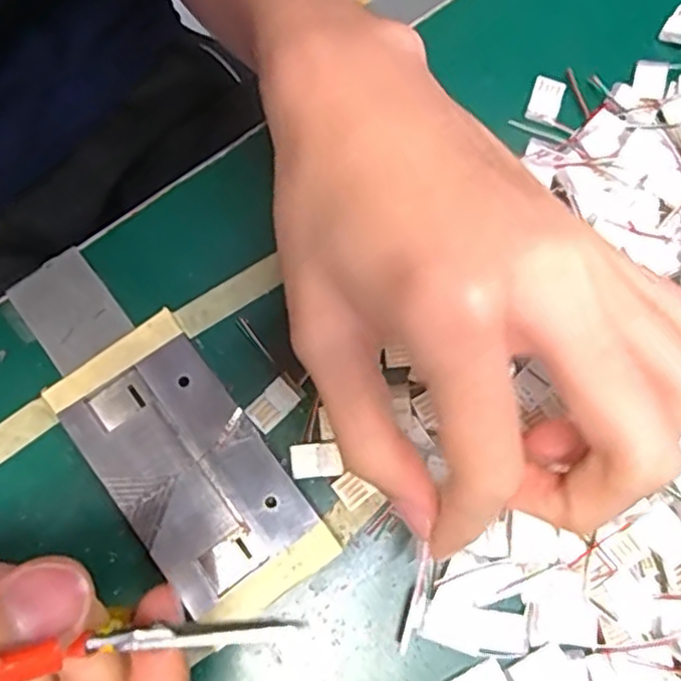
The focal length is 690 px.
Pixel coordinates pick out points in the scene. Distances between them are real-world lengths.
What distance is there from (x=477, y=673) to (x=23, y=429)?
16.9 centimetres

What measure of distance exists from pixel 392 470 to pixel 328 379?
2.9cm

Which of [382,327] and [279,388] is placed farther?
[279,388]

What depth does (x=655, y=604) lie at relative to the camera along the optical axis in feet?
0.703

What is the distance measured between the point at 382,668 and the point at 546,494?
3.57 inches

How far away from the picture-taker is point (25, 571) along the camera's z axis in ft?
0.466

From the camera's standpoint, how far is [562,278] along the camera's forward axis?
0.151m

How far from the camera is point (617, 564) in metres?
0.216

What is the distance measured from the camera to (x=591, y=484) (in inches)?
6.33

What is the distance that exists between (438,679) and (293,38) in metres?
0.202

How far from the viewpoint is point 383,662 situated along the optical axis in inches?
8.66

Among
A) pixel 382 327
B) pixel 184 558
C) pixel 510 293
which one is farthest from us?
pixel 184 558

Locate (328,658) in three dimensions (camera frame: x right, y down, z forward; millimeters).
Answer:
(-4, 102, 220)

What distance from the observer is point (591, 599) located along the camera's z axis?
0.217m

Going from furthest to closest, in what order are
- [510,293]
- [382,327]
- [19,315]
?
[19,315] → [382,327] → [510,293]

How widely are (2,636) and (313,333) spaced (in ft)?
0.316

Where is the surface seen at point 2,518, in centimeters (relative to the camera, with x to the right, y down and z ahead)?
(-11.1, 5.9, 22.7)

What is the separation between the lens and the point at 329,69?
0.191 m

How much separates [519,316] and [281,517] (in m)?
0.110

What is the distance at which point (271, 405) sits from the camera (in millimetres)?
235

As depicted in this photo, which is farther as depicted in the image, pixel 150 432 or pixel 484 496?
pixel 150 432

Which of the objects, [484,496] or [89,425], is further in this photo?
[89,425]

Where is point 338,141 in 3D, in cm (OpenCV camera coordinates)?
(0.0, -5.2, 17.8)
